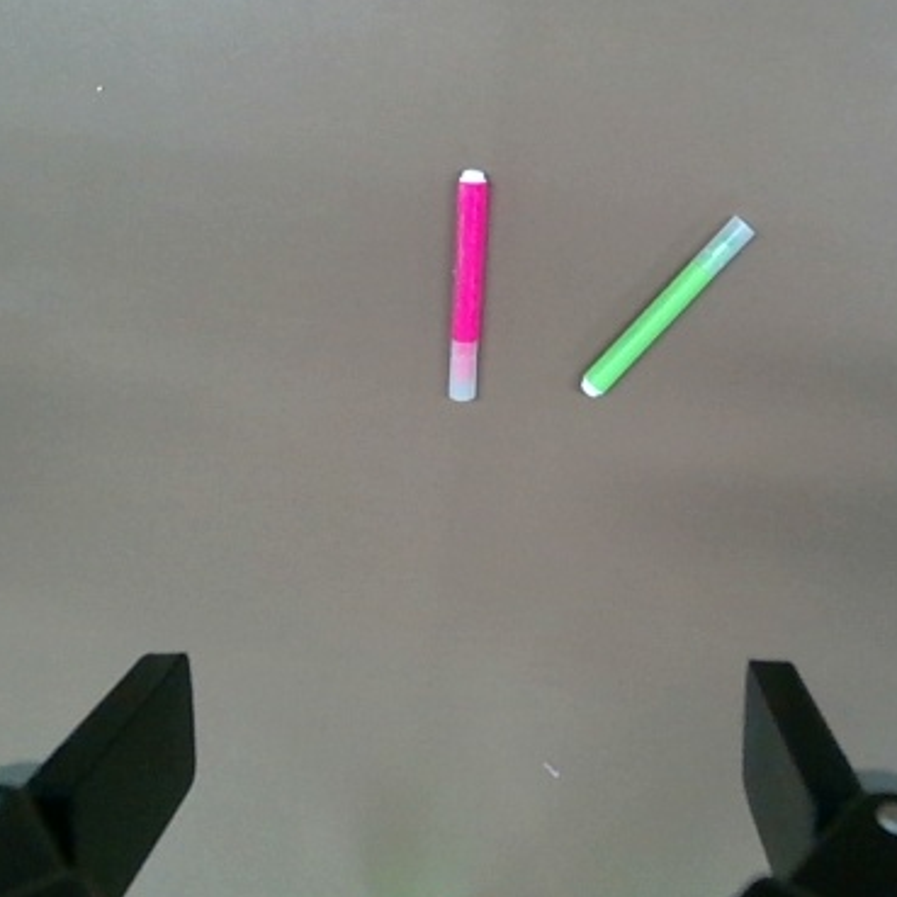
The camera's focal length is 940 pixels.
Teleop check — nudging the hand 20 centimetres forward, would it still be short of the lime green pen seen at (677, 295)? yes
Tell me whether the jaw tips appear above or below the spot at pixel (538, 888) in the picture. above
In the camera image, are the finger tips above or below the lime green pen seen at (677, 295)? below
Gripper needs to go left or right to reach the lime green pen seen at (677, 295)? right
